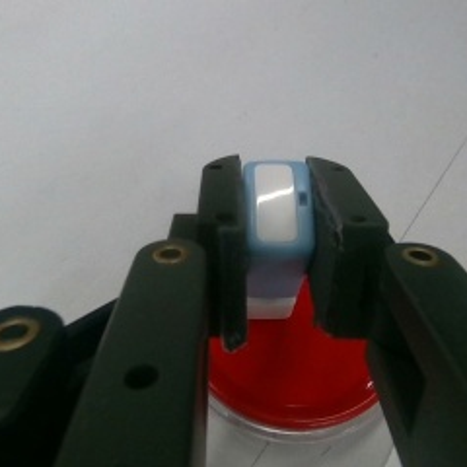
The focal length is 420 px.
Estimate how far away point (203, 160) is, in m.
0.178
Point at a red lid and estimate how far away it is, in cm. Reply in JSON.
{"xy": [292, 382], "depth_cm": 12.4}
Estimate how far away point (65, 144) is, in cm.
17.9
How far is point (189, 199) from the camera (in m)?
0.168
